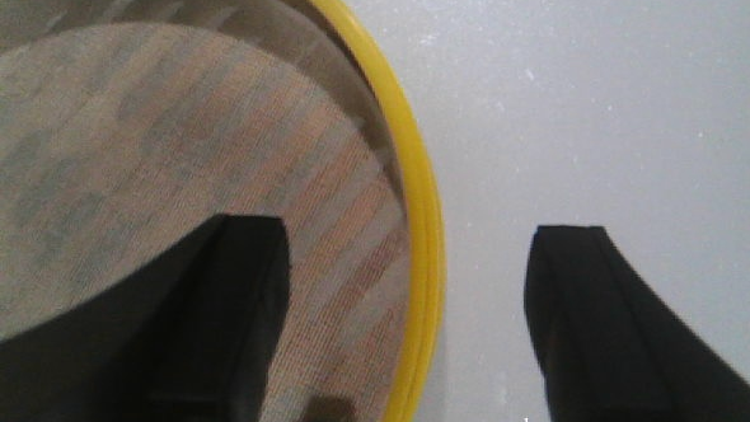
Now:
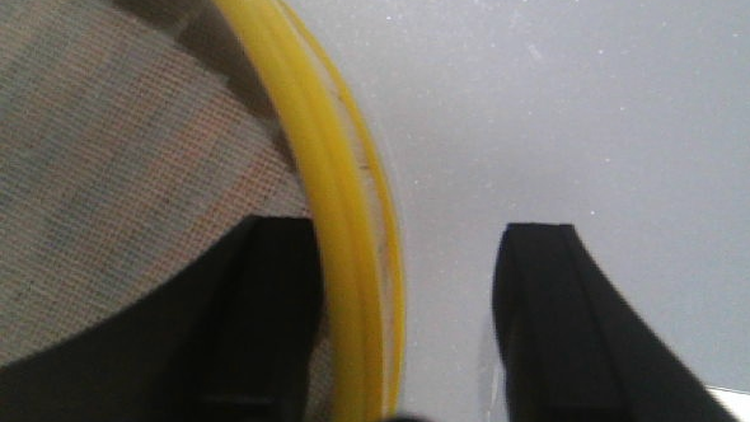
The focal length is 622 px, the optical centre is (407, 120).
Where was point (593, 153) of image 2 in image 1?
[578, 147]
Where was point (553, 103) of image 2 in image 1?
[548, 113]
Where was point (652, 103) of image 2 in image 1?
[619, 111]
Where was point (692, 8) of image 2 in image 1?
[643, 44]
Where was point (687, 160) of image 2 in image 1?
[645, 150]
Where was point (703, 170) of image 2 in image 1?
[658, 157]
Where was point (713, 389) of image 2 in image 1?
hidden
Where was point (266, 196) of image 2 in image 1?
[352, 170]
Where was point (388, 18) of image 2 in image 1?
[428, 56]
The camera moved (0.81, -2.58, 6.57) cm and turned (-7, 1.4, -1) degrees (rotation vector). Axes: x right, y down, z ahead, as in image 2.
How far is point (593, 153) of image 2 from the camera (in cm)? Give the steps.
Same point in image 1: (578, 147)
Lens distortion: small
With the camera's turn undone = (578, 147) rotated by (7, -1.4, 1) degrees = (562, 74)
Shift in y = 74 − 153 = -79 px
Pixels from centre = 74 − 120 = -46 px
Depth = (focal length × move down − pixels from centre × move ahead) ÷ shift = (622 × (-2.58) − (-46) × 6.57) ÷ (-79) = (-1604.76 − (-302.22)) ÷ (-79) = -1302.54 ÷ (-79) = 16.5 cm
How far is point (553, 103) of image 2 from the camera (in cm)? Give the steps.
Same point in image 1: (548, 113)
Lens distortion: small
With the camera's turn undone = (548, 113) rotated by (7, -1.4, 1) degrees = (534, 39)
Shift in y = 39 − 103 = -64 px
Pixels from centre = 39 − 120 = -81 px
Depth = (focal length × move down − pixels from centre × move ahead) ÷ shift = (622 × (-2.58) − (-81) × 6.57) ÷ (-64) = (-1604.76 − (-532.17)) ÷ (-64) = -1072.59 ÷ (-64) = 16.8 cm
